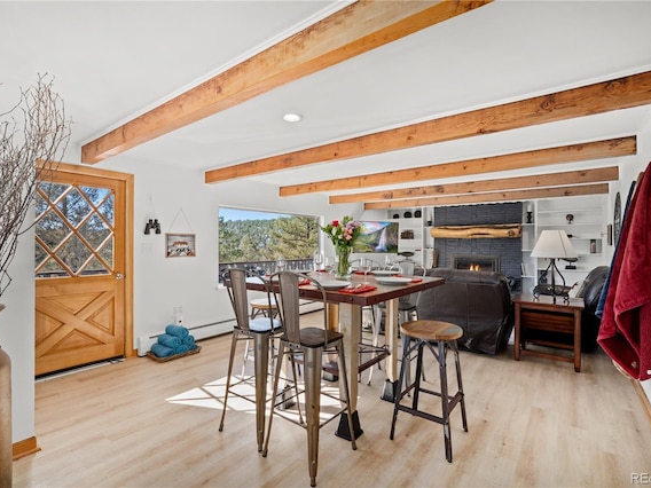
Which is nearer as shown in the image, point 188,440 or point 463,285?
point 188,440

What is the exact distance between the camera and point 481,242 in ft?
24.2

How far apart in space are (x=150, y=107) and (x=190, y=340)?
2.66 m

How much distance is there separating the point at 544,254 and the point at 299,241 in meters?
4.01

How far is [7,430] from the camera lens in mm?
1651

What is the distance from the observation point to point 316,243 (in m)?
7.04

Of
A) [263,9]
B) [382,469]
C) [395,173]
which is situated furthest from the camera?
[395,173]

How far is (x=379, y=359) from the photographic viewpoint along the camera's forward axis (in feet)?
8.89

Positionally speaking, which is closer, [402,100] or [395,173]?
[402,100]

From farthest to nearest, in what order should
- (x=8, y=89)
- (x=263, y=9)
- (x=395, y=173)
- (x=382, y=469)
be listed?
(x=395, y=173) > (x=8, y=89) > (x=382, y=469) > (x=263, y=9)

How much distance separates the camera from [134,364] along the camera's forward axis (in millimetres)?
3795

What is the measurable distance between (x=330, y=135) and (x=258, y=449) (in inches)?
99.5

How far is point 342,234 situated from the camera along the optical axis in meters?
2.44

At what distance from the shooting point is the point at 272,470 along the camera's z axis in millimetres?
2015

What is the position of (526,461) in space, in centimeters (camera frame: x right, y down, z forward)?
(117, 126, 203)

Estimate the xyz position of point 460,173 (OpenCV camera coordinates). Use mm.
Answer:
(1621, -847, 4216)

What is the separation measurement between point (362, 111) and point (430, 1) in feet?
4.60

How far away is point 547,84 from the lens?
216 cm

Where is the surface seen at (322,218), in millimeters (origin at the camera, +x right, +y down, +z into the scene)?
(-46, -512, 7061)

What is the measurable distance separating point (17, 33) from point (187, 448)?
240 cm

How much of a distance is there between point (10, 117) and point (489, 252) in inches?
292

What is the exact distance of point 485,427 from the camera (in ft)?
7.86

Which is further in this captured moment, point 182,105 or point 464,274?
point 464,274
